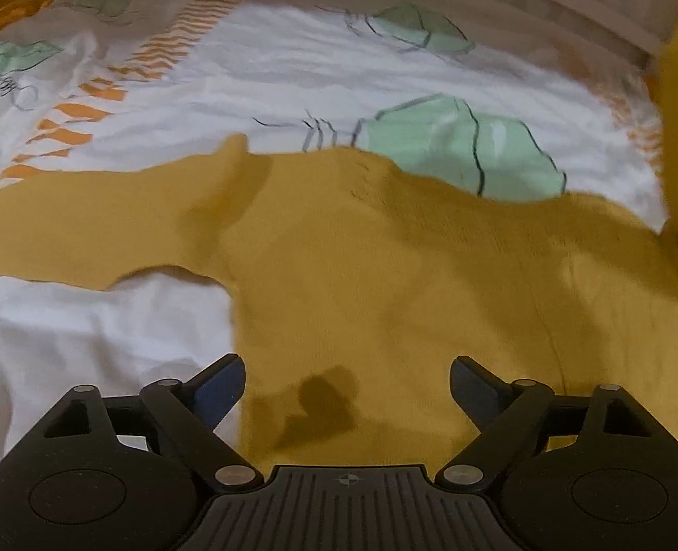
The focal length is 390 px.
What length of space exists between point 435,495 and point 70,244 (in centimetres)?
25.4

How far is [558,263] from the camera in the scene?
10.47 inches

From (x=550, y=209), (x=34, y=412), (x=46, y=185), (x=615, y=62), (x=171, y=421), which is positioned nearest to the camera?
(x=171, y=421)

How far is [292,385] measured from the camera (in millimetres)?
181

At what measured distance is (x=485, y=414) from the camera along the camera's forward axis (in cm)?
10.2

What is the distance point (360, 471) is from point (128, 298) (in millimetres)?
184

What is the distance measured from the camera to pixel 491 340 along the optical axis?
21.5 centimetres

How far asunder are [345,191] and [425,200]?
64 millimetres

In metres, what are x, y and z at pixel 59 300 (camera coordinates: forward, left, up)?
(0.185, 0.166, -0.016)

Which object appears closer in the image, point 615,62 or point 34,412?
point 34,412

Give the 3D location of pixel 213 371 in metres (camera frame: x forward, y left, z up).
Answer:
(0.111, 0.039, -0.029)

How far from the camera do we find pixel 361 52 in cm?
50.1

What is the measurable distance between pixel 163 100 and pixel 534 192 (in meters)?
0.38

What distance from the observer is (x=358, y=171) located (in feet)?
0.99

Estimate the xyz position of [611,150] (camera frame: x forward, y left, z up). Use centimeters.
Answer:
(43.9, -40.0, 18.4)

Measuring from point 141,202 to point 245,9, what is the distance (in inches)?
21.73

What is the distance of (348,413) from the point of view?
17.6 centimetres

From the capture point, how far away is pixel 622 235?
29.8cm

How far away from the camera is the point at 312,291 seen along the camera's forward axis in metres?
0.22

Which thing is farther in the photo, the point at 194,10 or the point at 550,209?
the point at 194,10

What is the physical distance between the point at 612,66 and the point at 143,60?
45.47 inches

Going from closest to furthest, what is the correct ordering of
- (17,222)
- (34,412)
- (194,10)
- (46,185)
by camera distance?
(34,412) < (17,222) < (46,185) < (194,10)
